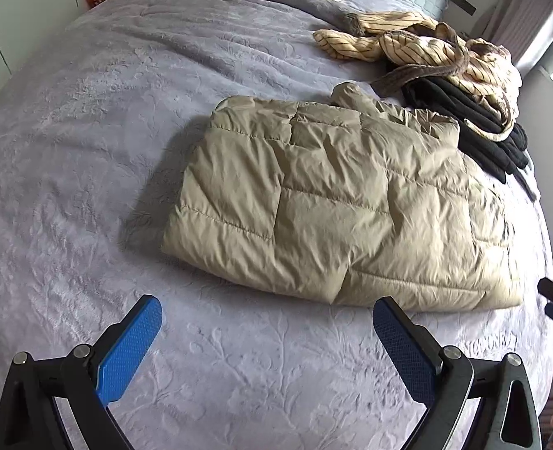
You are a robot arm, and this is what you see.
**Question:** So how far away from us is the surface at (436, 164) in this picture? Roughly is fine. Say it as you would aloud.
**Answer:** twenty-nine centimetres

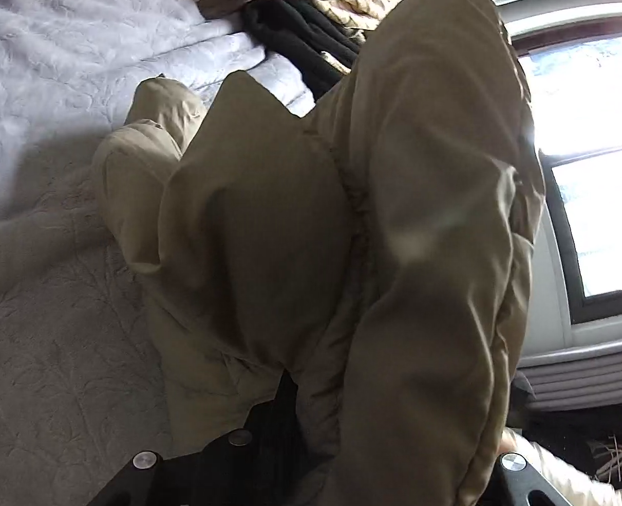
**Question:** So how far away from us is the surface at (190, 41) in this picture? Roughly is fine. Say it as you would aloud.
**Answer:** thirty-four centimetres

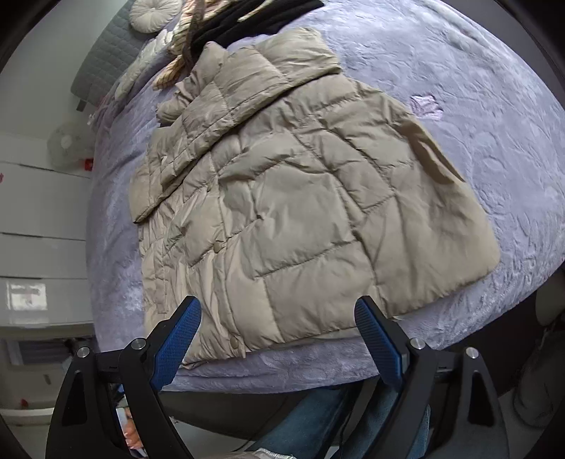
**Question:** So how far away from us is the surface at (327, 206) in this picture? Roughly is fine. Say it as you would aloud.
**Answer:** nineteen centimetres

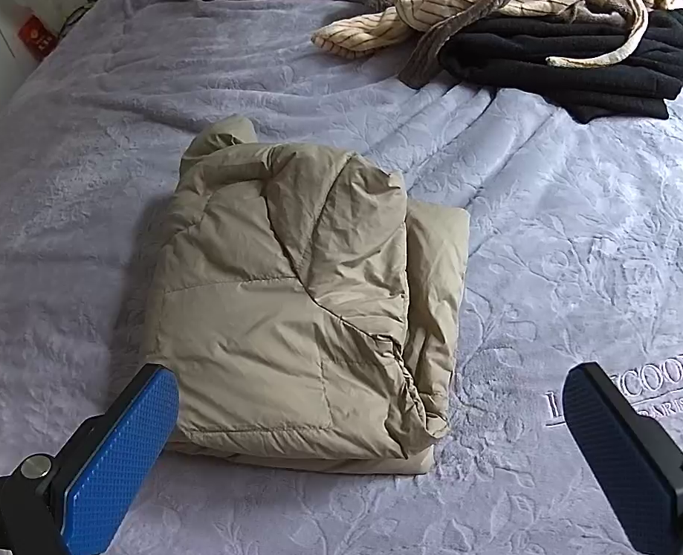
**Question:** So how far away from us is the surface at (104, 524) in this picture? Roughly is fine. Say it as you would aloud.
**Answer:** eight centimetres

